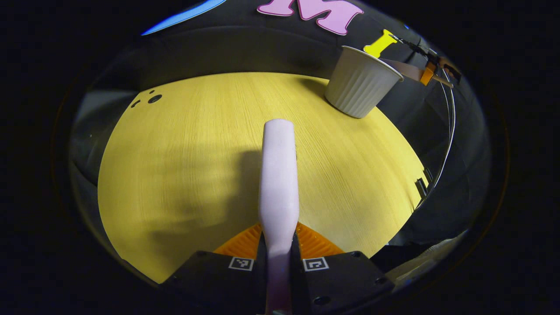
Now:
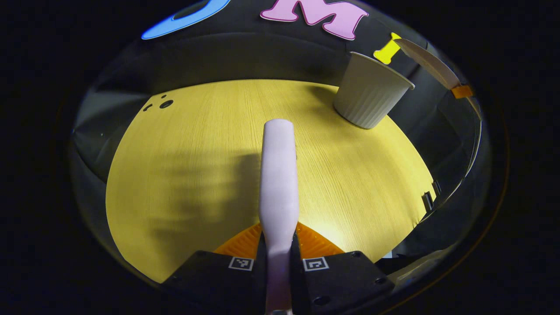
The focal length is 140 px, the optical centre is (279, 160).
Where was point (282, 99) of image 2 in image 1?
[274, 91]
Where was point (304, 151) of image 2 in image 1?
[301, 142]
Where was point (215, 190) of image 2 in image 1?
[212, 190]
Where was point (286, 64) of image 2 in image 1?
[277, 56]
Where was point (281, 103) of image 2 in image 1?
[274, 94]
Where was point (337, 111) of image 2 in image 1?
[328, 101]
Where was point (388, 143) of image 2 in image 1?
[379, 133]
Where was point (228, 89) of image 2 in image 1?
[218, 82]
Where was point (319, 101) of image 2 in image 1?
[311, 92]
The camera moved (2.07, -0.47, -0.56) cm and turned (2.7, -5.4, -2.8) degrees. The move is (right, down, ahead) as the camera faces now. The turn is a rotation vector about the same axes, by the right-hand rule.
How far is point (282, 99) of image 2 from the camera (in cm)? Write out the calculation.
Match in image 1: (274, 91)
Lens distortion: too large to triangulate
Estimated depth ≈ 35.6 cm
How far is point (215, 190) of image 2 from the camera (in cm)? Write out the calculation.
Match in image 1: (212, 190)
Lens distortion: too large to triangulate
Estimated depth ≈ 19.8 cm
